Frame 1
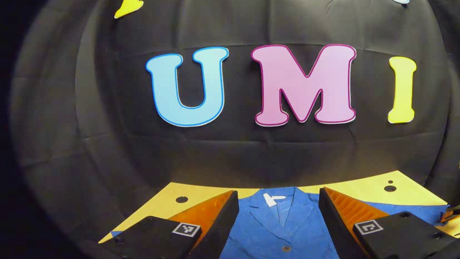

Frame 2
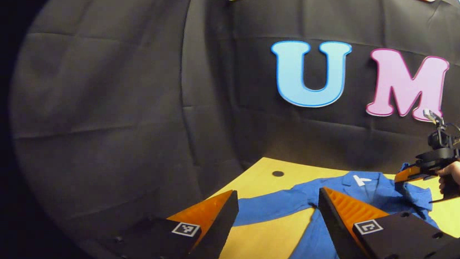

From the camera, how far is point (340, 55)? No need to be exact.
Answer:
489 millimetres
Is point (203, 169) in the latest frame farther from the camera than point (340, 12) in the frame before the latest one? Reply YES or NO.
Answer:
YES
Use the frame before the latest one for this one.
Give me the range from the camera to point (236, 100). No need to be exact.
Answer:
557 millimetres
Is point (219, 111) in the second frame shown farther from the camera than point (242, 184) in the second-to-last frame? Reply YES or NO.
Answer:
YES
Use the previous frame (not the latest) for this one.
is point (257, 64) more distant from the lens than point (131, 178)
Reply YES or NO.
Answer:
NO
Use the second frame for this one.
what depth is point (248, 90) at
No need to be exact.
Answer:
784 millimetres
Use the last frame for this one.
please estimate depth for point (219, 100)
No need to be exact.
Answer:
890 millimetres
